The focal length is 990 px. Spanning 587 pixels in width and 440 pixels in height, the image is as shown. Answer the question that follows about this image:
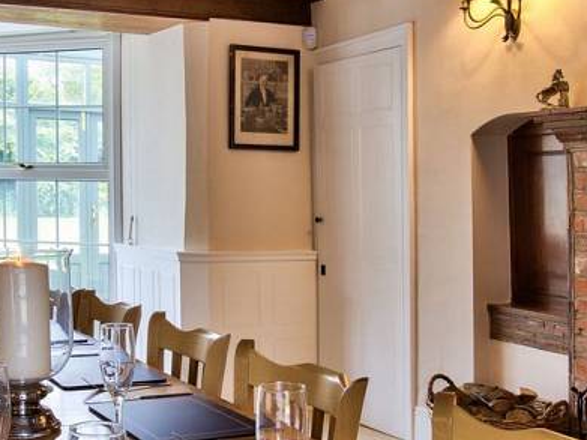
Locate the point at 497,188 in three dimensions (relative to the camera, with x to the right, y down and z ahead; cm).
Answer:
(89, -14, 437)

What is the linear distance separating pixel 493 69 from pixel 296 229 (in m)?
1.63

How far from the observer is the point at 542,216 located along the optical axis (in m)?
4.38

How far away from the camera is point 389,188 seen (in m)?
4.82

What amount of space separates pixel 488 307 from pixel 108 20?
243 cm

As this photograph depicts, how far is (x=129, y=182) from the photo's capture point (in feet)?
21.1

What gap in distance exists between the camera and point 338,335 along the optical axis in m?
5.26

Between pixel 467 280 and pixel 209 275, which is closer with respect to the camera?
pixel 467 280

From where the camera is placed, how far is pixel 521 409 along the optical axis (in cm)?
374

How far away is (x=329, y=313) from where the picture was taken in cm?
533

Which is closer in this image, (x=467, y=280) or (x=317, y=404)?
(x=317, y=404)

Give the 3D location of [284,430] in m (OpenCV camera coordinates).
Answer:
(-0.01, 0.26, 1.22)

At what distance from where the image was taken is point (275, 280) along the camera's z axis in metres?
5.32

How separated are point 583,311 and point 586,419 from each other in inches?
15.2

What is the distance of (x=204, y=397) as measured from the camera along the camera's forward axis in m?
2.22

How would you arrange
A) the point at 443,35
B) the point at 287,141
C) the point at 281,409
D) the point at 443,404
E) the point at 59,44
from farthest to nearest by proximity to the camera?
the point at 59,44
the point at 287,141
the point at 443,35
the point at 443,404
the point at 281,409

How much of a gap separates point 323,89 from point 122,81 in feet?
6.11

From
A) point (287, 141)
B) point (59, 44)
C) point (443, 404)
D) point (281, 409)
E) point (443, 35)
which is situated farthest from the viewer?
point (59, 44)

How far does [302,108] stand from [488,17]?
1.49 m

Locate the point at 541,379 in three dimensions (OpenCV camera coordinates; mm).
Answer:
(1002, 646, 4100)

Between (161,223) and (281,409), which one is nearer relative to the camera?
(281,409)

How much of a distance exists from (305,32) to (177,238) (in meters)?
1.33

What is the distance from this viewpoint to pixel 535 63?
3.97 meters
